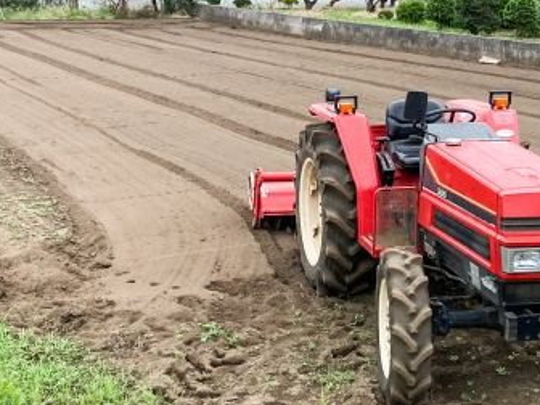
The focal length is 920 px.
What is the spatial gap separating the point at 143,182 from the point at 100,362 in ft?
14.6

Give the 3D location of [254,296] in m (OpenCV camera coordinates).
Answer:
(-0.11, 0.67, 6.56)

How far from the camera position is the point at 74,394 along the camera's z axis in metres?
5.01

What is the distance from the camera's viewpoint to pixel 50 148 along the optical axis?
11287 mm

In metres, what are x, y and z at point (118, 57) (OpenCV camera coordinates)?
(-3.50, -3.36, 21.21)

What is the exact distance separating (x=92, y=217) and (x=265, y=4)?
30332 millimetres

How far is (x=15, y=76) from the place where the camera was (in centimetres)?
1778

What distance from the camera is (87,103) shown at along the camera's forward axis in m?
14.7

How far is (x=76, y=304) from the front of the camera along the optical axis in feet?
20.9

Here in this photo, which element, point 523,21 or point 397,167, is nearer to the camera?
point 397,167

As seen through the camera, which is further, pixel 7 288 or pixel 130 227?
pixel 130 227

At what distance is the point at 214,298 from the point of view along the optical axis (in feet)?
21.4

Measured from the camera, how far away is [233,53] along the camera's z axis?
72.3ft

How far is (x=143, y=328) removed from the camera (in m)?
5.95

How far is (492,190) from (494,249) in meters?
0.29

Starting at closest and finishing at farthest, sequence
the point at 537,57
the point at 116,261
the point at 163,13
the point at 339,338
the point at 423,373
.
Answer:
the point at 423,373 → the point at 339,338 → the point at 116,261 → the point at 537,57 → the point at 163,13

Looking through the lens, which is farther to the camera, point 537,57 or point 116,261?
point 537,57

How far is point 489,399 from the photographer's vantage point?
4945mm

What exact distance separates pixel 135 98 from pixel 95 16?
62.5ft

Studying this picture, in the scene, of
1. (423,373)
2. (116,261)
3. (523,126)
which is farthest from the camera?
(523,126)

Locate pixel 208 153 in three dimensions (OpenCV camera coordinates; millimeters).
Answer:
(-748, -595, 11128)

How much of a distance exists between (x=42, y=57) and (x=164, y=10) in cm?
1369

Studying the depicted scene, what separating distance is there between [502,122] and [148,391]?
302 centimetres
